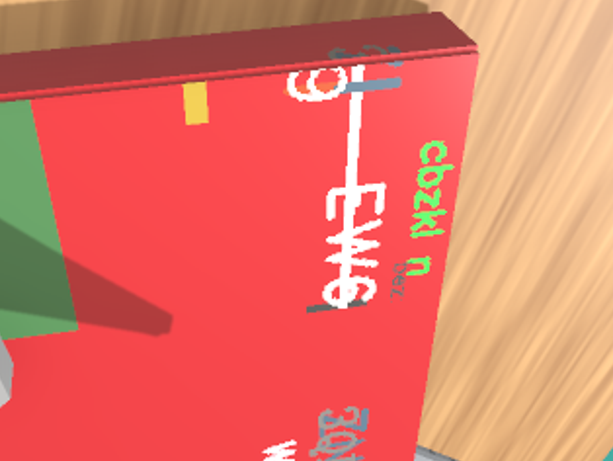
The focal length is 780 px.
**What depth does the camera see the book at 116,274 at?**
Approximately 14.3 centimeters.

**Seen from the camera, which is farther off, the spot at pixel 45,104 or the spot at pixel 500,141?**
The spot at pixel 500,141.

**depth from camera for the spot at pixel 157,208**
Approximately 13.7 centimeters.

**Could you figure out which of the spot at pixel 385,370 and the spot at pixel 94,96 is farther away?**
The spot at pixel 385,370.

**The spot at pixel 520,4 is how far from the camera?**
Approximately 15.5 centimeters.

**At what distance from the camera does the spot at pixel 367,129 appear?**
Approximately 13.9 centimeters.

